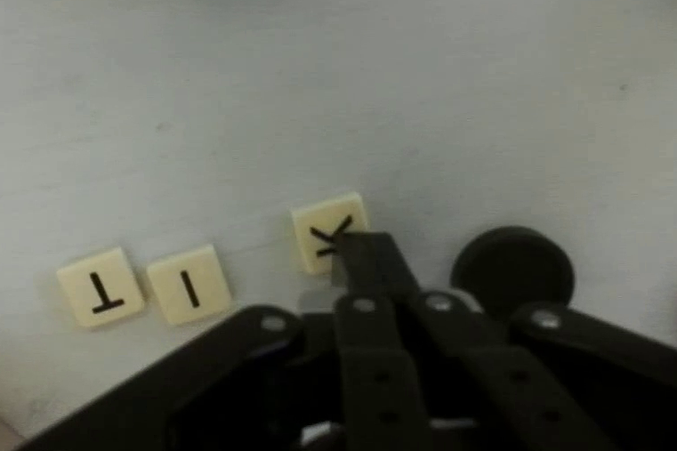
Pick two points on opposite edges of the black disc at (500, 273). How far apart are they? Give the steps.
Real span ≈ 3.1 cm
Opposite edges: (452, 285), (568, 257)
Apparent span = √((568 − 452)² + (285 − 257)²) = 119 px
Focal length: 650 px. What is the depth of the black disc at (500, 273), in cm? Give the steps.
Distance = focal length × real span ÷ apparent span = 650 × 3.1 ÷ 119 = 16.9 cm
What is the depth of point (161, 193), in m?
0.169
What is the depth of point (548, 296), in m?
0.174
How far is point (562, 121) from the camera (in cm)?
16.6
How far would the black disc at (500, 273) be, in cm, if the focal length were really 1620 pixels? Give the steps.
Distance = focal length × real span ÷ apparent span = 1620 × 3.1 ÷ 119 = 42.2 cm
